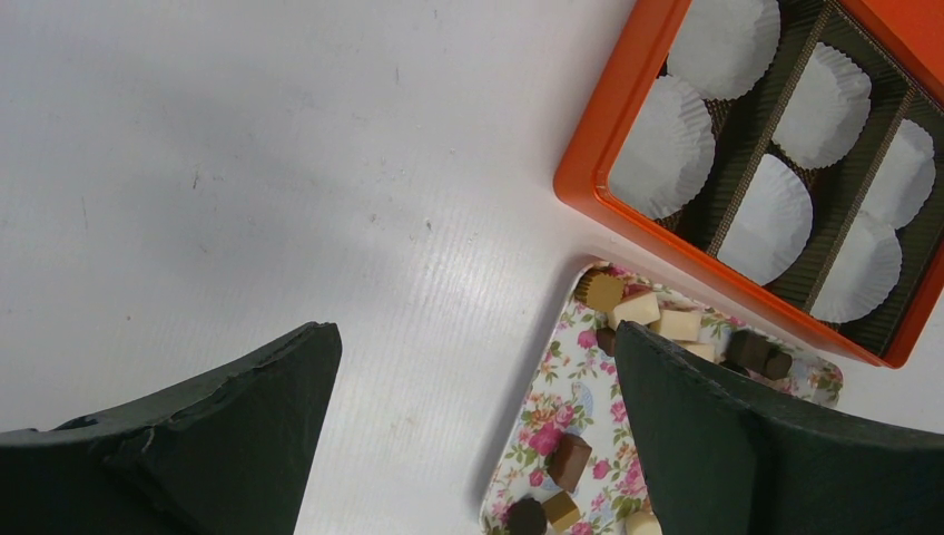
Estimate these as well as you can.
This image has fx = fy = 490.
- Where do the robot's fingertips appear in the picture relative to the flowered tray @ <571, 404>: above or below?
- Above
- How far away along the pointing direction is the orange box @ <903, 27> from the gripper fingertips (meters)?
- 0.257m
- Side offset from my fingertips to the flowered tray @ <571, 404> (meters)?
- 0.070m to the right
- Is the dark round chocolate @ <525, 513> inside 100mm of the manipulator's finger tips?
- No
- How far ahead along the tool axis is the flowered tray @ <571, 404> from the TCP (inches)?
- 2.8in
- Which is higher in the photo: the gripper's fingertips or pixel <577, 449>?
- The gripper's fingertips
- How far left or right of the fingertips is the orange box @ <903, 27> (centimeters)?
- 29.0cm to the right
